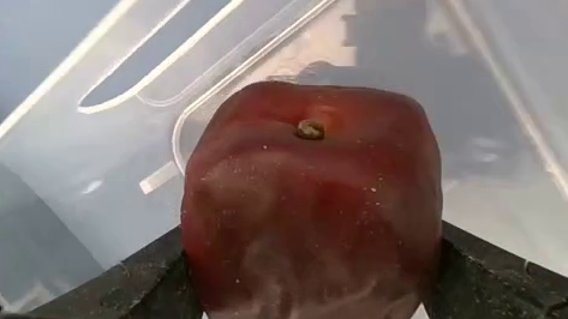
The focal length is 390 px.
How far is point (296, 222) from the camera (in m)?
0.070
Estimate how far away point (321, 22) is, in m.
0.130
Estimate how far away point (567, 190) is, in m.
0.130
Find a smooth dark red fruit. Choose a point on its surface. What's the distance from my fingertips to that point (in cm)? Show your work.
Where the fingertips would meet: at (319, 228), depth: about 11.0 cm
Smooth dark red fruit: at (312, 205), depth: about 6.8 cm
Ahead = object depth - fingertip depth = 6.8 - 11.0 = -4.2 cm
Right of the fingertips: about -0.5 cm
Down from the fingertips: about -1.1 cm
Total distance = sqrt(ahead^2 + right^2 + down^2) = sqrt((-4.2)^2 + (-0.5)^2 + (-1.1)^2) = 4.4 cm
